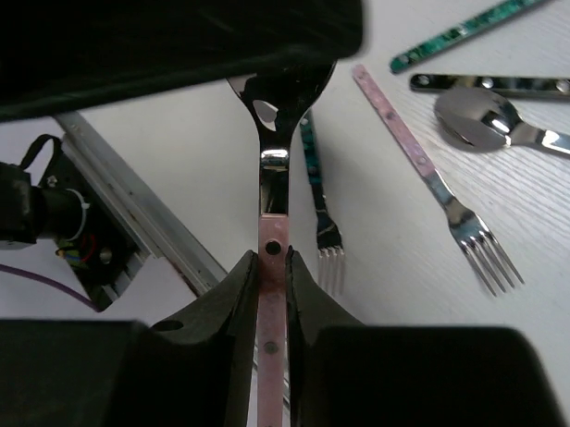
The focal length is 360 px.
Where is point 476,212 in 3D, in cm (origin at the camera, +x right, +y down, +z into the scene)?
(14.5, -0.1, 27.1)

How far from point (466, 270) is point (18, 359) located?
290 millimetres

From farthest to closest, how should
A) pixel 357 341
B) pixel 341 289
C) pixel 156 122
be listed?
pixel 156 122, pixel 341 289, pixel 357 341

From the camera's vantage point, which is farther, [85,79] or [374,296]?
[374,296]

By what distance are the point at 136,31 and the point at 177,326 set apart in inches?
2.42

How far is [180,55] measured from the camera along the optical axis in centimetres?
7.7

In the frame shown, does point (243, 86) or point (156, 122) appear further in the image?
point (156, 122)

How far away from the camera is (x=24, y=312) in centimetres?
52.0

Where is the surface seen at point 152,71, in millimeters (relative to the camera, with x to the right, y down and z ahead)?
(-28, -30, 76)

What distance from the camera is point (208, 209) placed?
0.39m

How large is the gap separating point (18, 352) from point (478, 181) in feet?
0.97

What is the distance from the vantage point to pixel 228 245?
37.2 centimetres

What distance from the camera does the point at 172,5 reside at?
7.4 centimetres

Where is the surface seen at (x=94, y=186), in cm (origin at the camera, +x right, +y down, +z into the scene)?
(-24.5, -3.5, 46.8)

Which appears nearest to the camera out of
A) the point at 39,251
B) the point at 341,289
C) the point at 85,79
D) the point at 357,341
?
the point at 357,341

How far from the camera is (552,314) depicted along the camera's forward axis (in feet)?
0.80

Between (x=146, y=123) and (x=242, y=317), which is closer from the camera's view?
(x=242, y=317)

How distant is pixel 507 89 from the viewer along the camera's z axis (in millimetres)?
258

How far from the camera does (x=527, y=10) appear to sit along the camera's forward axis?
0.869 feet

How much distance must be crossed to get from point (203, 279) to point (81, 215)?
185 mm

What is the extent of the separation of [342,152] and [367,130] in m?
0.03

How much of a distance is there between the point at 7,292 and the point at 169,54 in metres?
0.63

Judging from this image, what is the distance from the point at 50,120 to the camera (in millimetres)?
527
